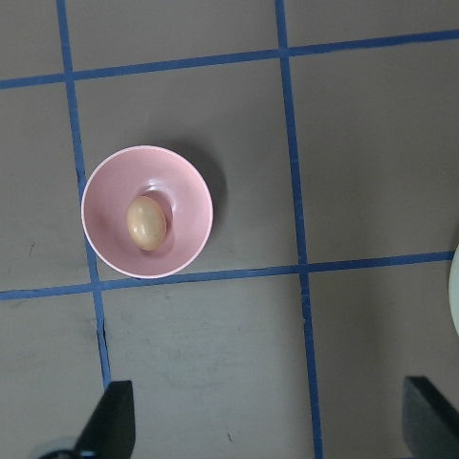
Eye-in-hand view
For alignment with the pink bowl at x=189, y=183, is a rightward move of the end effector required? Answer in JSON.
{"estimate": false}
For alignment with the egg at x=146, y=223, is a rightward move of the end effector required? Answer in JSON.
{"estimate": false}
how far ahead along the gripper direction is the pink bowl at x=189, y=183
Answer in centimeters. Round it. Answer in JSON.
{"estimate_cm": 32}
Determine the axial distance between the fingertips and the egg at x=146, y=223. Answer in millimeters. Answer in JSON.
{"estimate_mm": 316}
